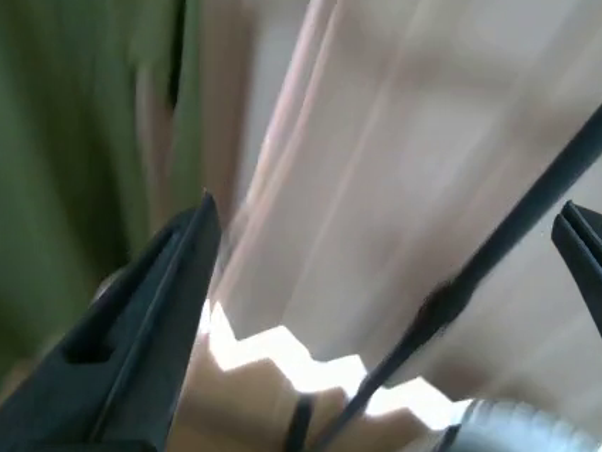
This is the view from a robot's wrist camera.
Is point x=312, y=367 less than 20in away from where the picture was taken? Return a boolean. false
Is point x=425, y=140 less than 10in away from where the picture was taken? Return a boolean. false
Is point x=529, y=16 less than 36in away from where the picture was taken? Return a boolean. true
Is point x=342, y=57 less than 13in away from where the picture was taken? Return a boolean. false
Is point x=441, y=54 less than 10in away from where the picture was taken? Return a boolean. false
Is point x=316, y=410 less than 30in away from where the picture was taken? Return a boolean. false
